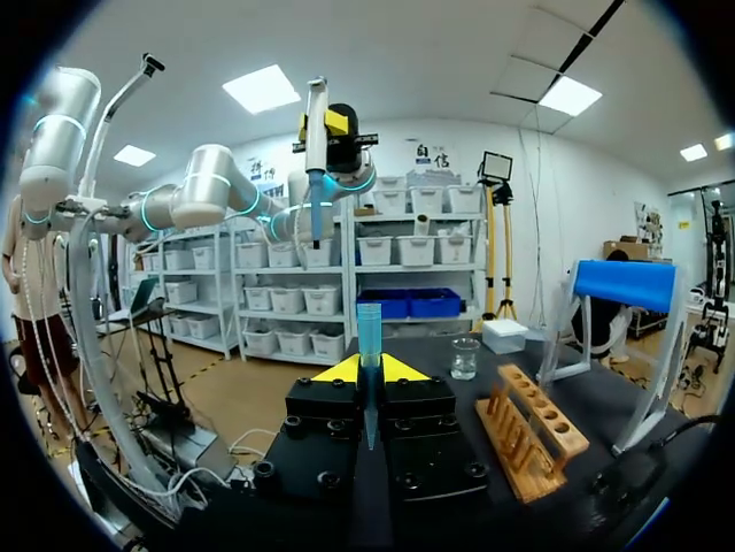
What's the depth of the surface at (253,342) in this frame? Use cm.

It's 208.8 cm away.

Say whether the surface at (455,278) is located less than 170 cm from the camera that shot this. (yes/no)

No.

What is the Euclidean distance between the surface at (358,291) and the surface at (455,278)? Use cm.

Best guess: 100.8 cm.

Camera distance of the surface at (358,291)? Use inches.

Depth: 93.4 in.

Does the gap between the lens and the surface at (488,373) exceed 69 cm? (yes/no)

No.

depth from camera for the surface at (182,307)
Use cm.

Estimated at 222.3 cm.

